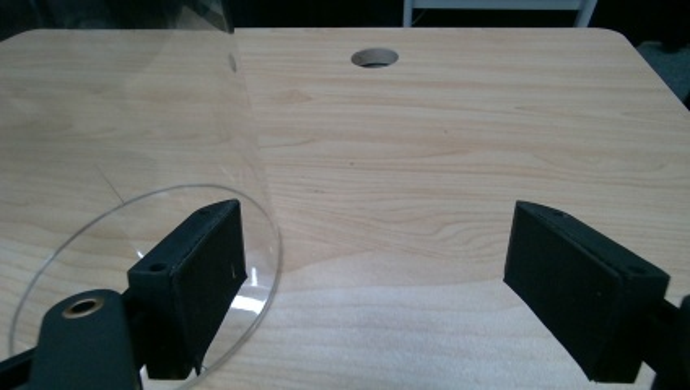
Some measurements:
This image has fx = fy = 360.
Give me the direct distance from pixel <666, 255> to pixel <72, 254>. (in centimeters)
Around 32.7 centimeters.
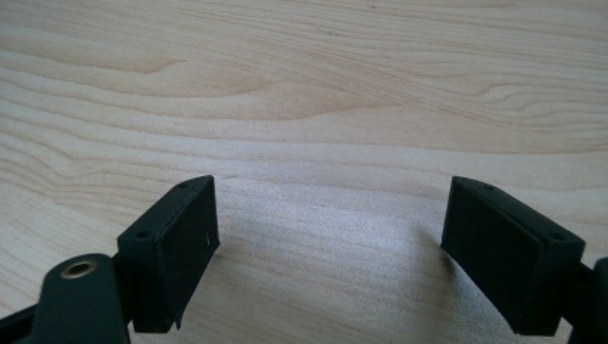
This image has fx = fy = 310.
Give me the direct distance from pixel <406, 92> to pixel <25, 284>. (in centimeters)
Around 16.0 centimeters.
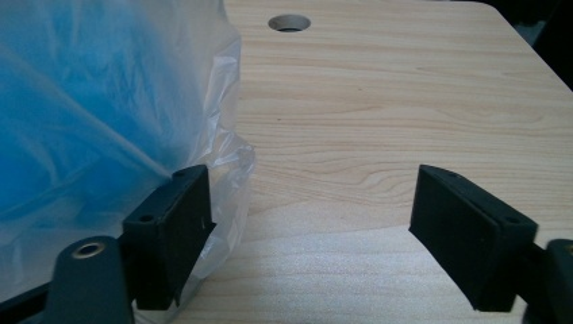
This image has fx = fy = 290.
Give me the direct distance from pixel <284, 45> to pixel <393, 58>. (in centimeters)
Around 10.9 centimeters.
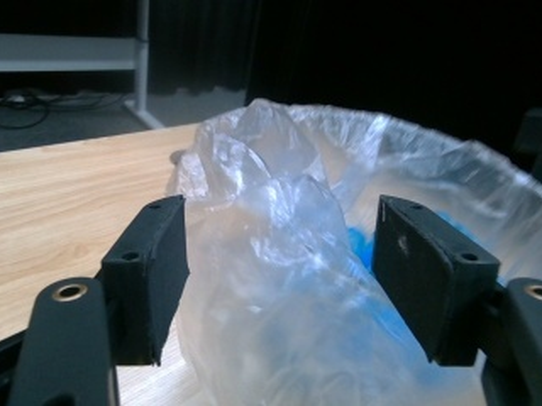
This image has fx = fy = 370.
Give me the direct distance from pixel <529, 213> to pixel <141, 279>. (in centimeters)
Around 20.5 centimeters.
